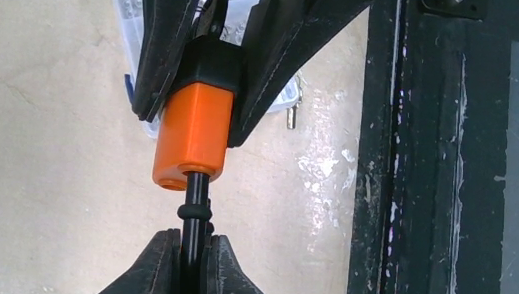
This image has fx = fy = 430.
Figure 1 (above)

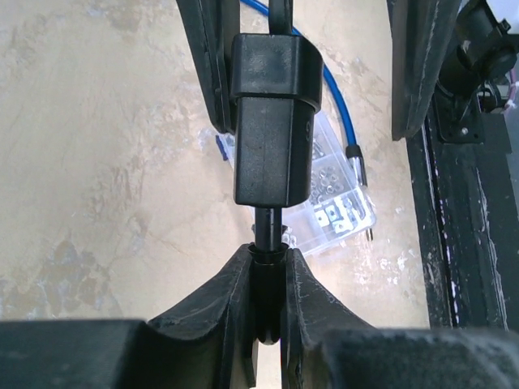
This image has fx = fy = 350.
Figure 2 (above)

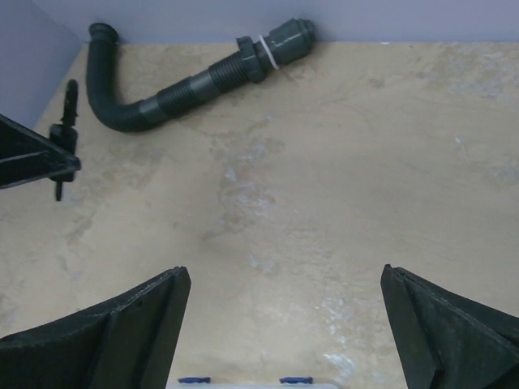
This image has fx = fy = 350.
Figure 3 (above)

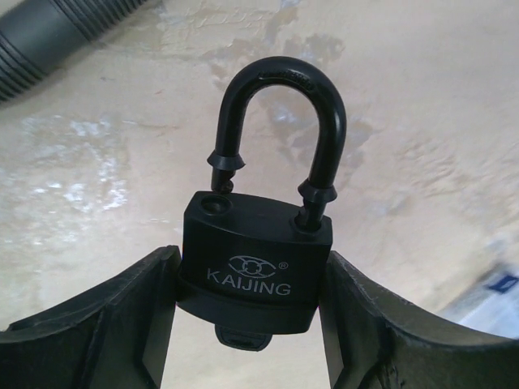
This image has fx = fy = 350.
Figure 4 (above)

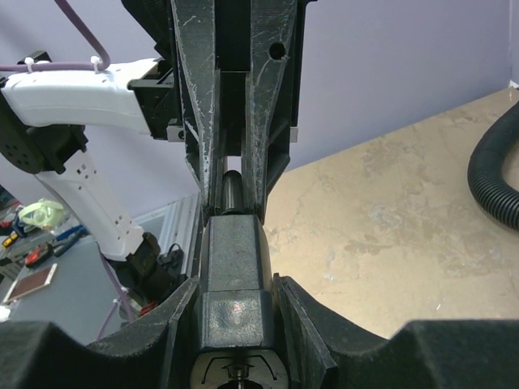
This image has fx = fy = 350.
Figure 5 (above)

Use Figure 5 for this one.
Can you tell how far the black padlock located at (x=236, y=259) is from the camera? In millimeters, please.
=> The black padlock located at (x=236, y=259) sits about 106 mm away.
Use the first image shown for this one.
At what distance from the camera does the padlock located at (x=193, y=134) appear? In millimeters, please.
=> The depth is 130 mm.
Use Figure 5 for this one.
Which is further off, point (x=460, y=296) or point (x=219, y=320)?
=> Looks like point (x=460, y=296).
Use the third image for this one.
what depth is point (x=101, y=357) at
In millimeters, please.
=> 82 mm.
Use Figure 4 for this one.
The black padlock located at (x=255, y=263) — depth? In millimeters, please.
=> 118 mm.
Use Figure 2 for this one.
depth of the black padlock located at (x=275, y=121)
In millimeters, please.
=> 98 mm, roughly.
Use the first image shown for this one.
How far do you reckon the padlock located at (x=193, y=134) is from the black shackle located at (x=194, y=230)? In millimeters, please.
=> Around 29 mm.
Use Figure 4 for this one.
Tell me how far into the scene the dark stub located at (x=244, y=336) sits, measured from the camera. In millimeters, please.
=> About 129 mm from the camera.
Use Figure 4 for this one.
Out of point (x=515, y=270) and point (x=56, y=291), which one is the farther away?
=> Point (x=515, y=270) is farther.
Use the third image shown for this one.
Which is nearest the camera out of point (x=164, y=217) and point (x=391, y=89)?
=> Going with point (x=391, y=89).
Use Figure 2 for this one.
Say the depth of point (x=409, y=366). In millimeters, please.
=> Roughly 30 mm from the viewpoint.
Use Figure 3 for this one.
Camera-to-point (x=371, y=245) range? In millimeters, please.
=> Roughly 387 mm.
